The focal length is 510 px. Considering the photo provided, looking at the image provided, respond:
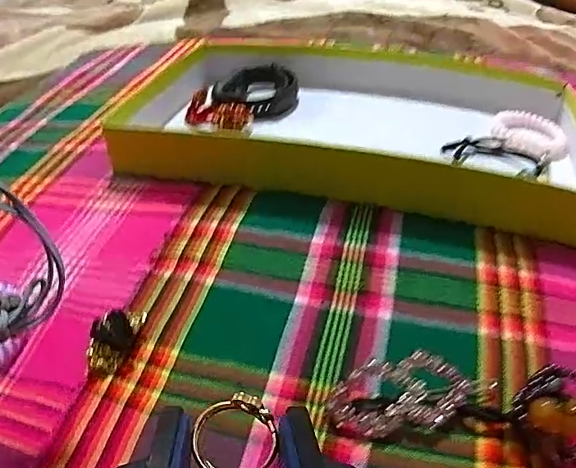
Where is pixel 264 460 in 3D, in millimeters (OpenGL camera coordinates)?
(-6, -72, -151)

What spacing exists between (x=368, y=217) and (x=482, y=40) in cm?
56.1

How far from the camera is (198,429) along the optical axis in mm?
159

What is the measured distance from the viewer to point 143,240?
0.793ft

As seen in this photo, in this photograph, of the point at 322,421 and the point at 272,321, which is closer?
the point at 322,421

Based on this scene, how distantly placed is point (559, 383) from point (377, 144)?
0.194m

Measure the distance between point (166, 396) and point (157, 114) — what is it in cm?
21.8

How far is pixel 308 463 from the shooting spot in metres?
0.093

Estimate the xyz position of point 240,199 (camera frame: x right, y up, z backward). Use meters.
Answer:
(-0.025, 0.018, -0.265)

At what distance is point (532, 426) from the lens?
0.453 ft

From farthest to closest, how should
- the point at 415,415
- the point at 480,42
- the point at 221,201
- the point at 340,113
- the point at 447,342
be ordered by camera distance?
the point at 480,42, the point at 340,113, the point at 221,201, the point at 447,342, the point at 415,415

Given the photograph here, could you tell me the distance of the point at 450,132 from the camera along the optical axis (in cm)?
31.7

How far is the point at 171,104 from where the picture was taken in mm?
349

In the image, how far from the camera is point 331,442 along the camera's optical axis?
0.156m

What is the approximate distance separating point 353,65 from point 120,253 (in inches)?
8.93

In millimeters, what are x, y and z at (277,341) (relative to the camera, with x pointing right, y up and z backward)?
(-4, -41, -190)

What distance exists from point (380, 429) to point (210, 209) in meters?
0.147

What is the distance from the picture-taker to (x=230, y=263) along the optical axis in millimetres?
226

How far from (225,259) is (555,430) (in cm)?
15.5

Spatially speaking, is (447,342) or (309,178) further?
(309,178)

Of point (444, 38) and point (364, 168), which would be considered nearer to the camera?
point (364, 168)

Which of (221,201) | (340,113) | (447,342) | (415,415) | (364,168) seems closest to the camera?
(415,415)

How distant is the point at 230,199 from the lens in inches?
10.45
